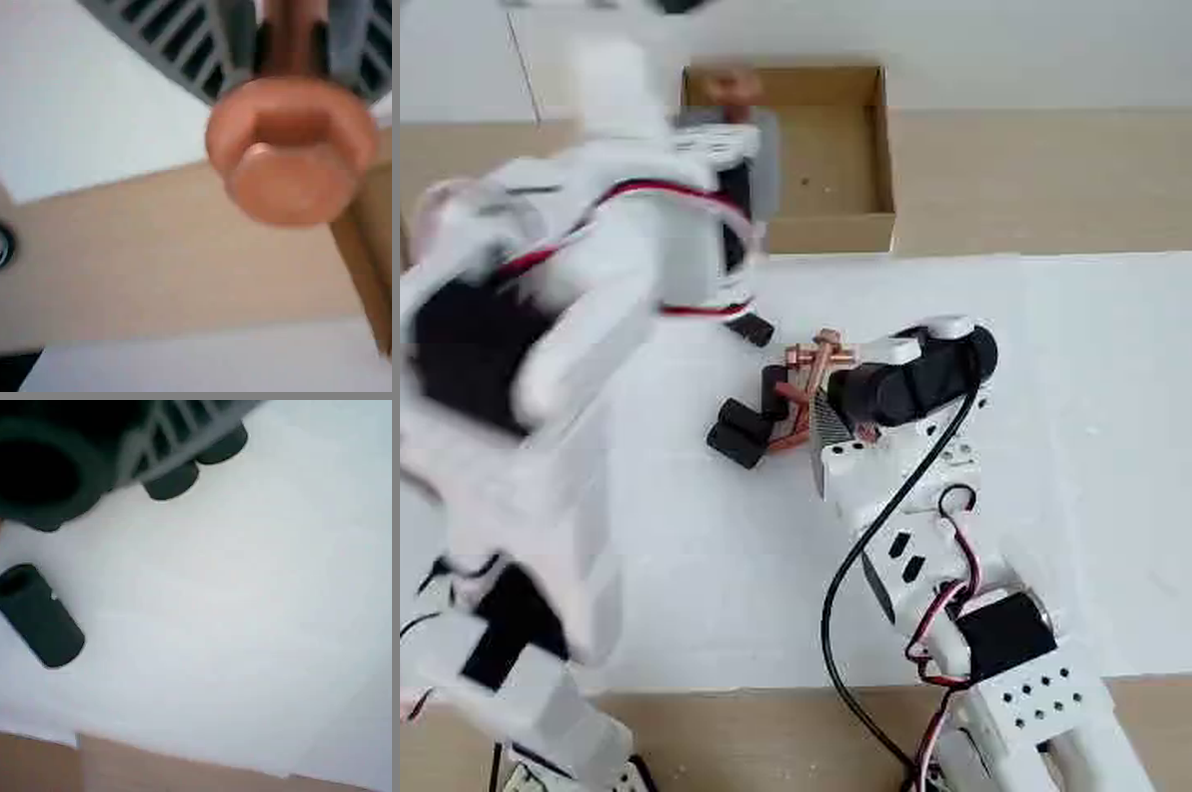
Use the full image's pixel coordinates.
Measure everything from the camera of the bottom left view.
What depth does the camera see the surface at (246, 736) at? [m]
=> That's 0.214 m.
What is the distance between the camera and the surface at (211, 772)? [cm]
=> The camera is 20.8 cm from the surface at (211, 772).
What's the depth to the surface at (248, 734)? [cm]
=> 21.4 cm, roughly.
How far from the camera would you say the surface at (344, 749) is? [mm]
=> 208 mm.
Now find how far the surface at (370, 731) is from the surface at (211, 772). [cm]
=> 9.3 cm
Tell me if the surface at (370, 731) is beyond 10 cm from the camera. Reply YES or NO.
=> YES
